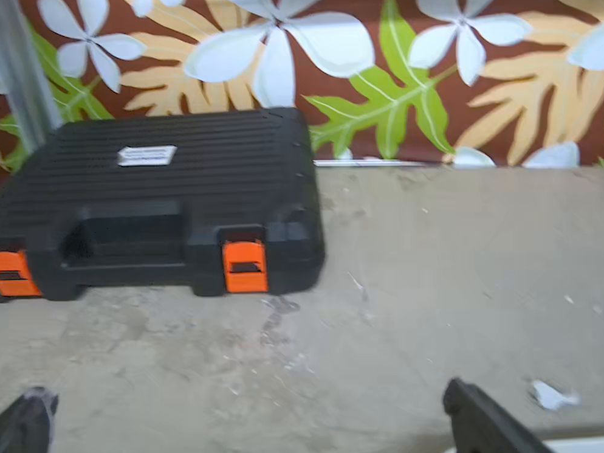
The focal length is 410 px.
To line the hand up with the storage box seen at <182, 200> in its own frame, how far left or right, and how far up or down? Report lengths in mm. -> 73 mm to the left, 110 mm down
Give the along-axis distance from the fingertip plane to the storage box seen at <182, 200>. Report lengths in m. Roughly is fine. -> 0.29 m
